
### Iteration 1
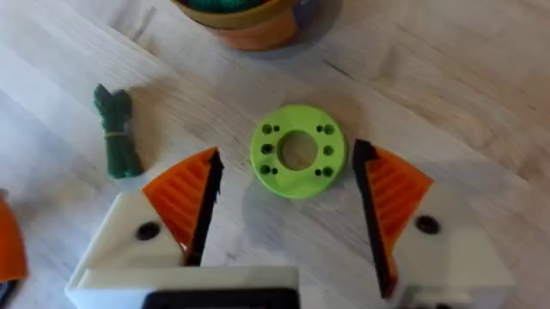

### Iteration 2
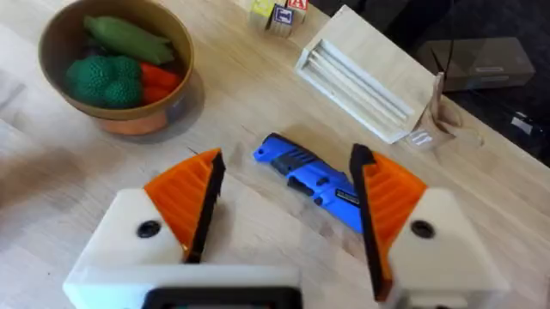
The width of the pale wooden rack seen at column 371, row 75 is 5.4 inches.
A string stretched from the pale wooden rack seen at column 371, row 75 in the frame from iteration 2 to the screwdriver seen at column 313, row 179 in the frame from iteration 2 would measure 7.5 inches.
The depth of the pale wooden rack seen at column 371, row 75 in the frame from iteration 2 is 18.7 inches.
